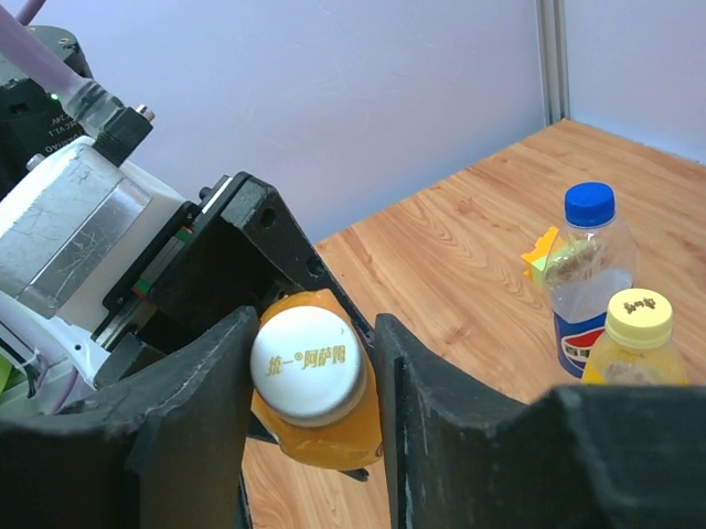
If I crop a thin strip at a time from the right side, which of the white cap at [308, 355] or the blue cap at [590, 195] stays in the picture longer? the white cap
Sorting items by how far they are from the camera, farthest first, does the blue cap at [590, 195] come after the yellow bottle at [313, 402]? no
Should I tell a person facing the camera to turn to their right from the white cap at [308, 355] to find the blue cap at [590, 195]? no
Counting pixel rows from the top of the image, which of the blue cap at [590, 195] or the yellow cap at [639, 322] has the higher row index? the yellow cap
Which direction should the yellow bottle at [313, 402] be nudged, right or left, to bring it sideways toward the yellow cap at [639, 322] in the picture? right
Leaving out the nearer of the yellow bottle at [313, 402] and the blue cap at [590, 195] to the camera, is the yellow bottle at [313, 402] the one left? no
